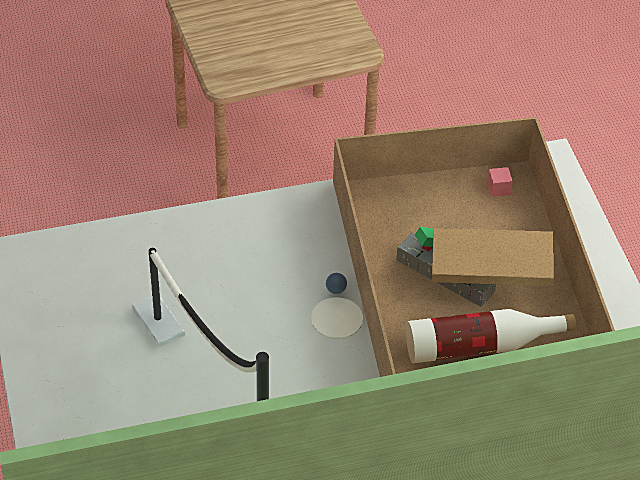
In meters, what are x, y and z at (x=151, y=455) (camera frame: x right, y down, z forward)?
(-0.224, 0.286, 2.227)

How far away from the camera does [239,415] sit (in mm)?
2217

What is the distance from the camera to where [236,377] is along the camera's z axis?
9.766 ft

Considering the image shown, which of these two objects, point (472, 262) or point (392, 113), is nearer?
point (472, 262)

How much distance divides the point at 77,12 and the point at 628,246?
1687mm

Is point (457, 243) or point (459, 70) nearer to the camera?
point (457, 243)

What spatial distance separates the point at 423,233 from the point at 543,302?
0.839 ft

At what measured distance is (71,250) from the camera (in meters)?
3.169

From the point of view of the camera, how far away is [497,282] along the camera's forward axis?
3.032 m

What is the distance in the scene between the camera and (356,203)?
3260mm

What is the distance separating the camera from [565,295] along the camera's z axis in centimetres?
311.4

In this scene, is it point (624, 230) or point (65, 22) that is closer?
point (624, 230)

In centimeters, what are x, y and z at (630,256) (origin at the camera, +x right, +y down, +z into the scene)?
(77.0, 4.1, 415.8)

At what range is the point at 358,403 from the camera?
2.261 meters

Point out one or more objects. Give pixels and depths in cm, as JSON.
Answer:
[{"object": "block", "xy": [499, 181], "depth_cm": 325.3}, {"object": "bottle", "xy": [478, 333], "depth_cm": 296.2}]

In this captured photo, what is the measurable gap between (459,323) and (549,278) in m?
0.188

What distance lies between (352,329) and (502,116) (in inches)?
62.01

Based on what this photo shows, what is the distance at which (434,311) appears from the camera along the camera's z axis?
308.3 centimetres
